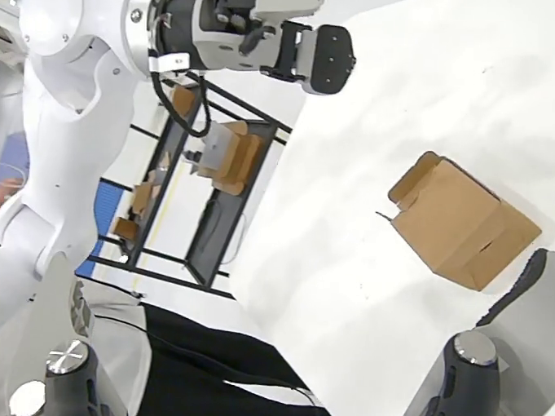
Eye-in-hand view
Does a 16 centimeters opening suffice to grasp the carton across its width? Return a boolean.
True
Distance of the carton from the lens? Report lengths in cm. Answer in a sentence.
The distance from the camera to the carton is 34.1 centimeters.
